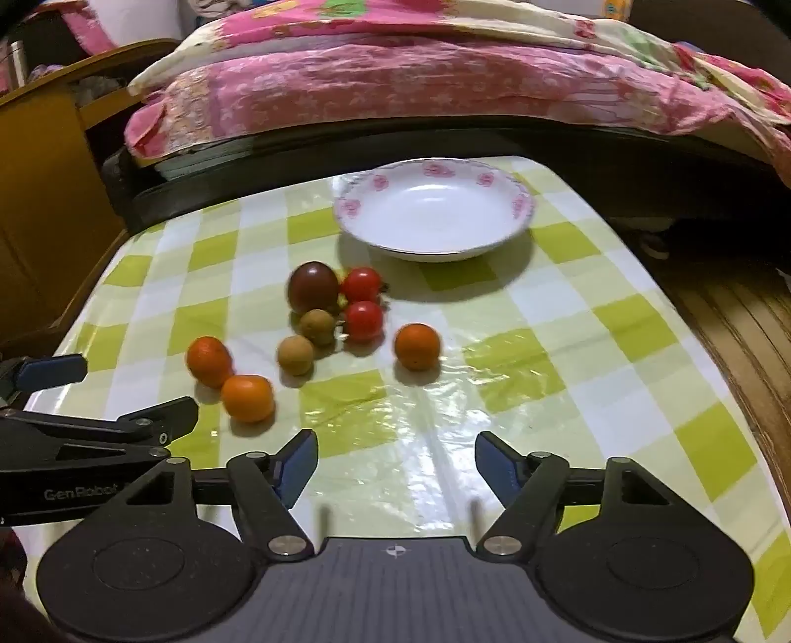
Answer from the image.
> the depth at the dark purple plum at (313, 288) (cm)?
25.1 cm
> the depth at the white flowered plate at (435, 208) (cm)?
34.4 cm
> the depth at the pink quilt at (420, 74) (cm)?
34.1 cm
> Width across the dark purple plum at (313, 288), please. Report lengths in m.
0.040 m
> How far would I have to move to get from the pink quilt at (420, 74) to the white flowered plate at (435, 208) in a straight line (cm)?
18.2 cm
